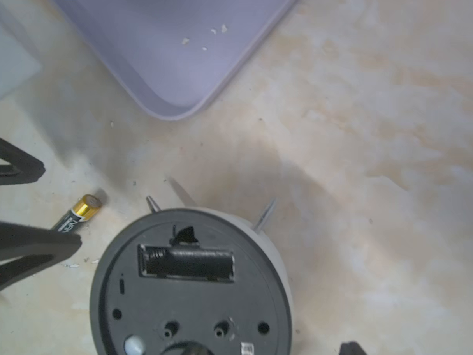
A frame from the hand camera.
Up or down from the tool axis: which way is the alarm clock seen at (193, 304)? Down
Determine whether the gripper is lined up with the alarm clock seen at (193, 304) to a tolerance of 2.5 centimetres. Nope
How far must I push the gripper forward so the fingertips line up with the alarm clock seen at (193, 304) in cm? Roughly 3.8 centimetres
